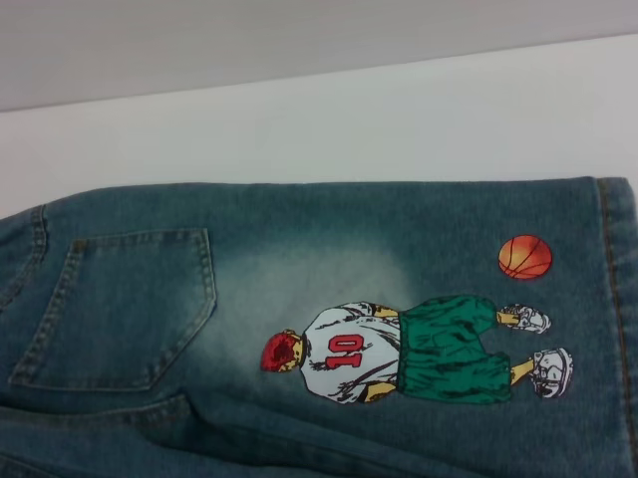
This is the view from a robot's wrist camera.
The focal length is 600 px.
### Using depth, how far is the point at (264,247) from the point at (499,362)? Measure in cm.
16.9 centimeters

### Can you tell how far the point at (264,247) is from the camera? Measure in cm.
40.2 centimeters

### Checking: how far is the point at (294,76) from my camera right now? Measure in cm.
50.5 centimeters

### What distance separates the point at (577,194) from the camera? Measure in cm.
34.8 centimeters

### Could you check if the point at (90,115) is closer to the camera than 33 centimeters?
no

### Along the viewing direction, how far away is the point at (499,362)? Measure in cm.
30.9 centimeters

